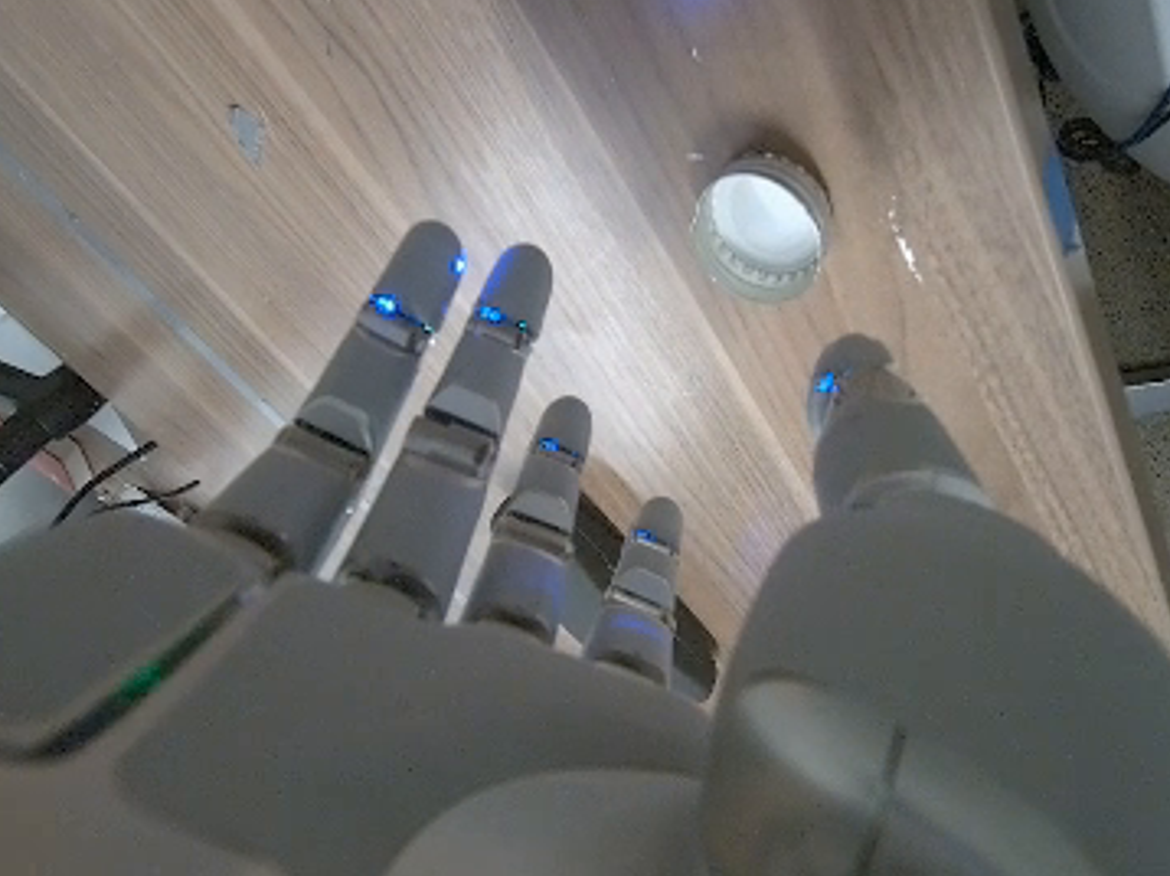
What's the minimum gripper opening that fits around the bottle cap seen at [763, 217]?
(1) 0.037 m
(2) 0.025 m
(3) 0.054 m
(1) 0.037 m
